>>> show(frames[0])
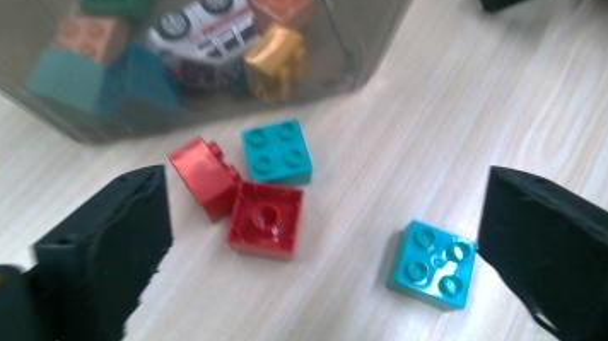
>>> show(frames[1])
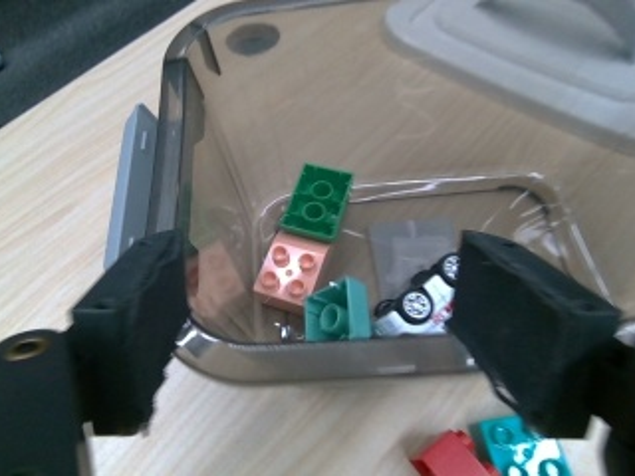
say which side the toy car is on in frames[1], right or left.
right
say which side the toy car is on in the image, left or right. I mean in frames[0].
left
